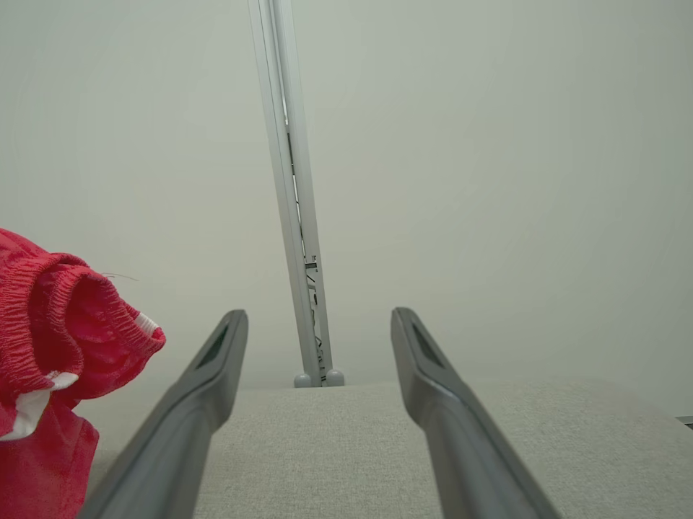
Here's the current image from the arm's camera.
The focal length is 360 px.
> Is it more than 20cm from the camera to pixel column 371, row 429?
yep
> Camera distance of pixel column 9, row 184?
about 66cm
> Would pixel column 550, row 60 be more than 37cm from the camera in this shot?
yep
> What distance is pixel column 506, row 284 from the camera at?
about 72cm
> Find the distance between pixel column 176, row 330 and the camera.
about 72cm
